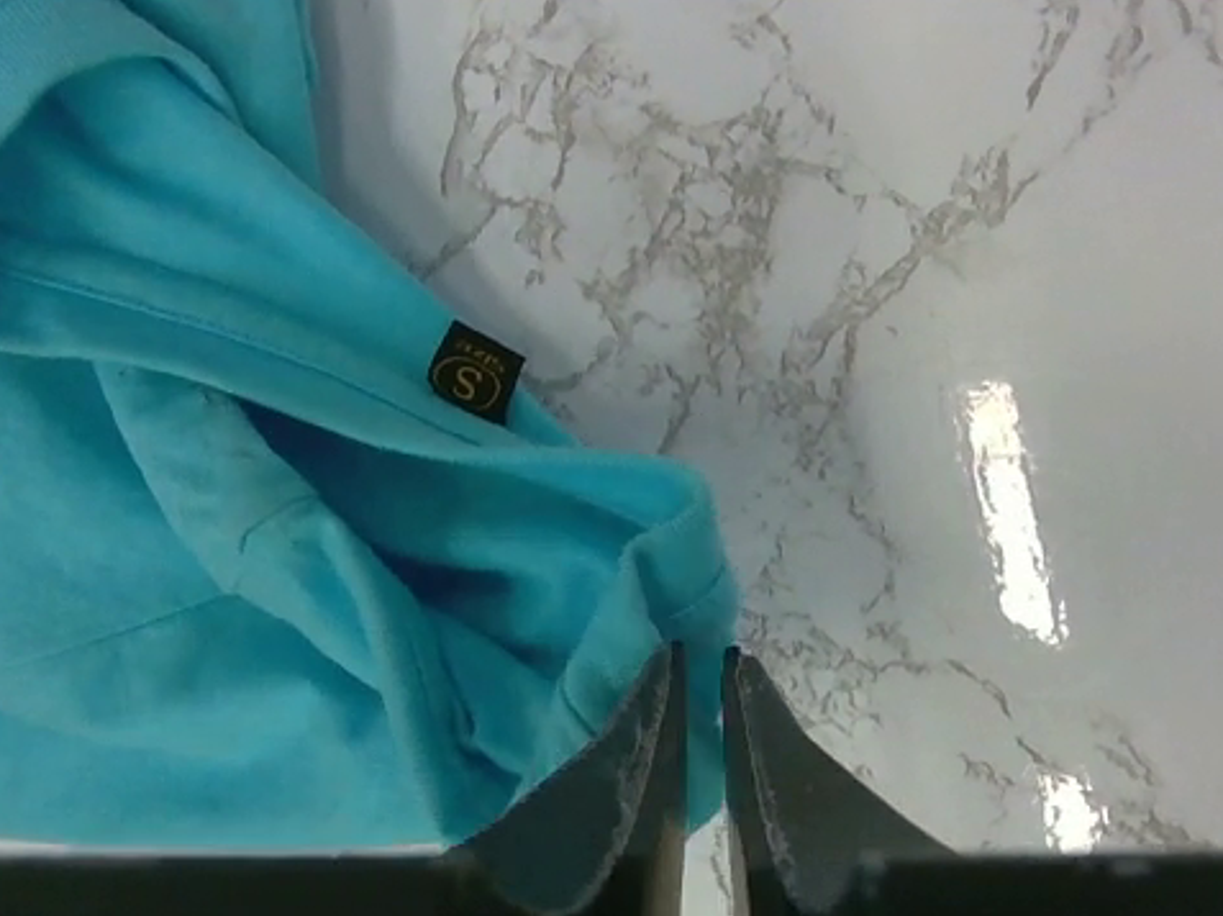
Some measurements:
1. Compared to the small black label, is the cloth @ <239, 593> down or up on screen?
down
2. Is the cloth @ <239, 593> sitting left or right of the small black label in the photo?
left
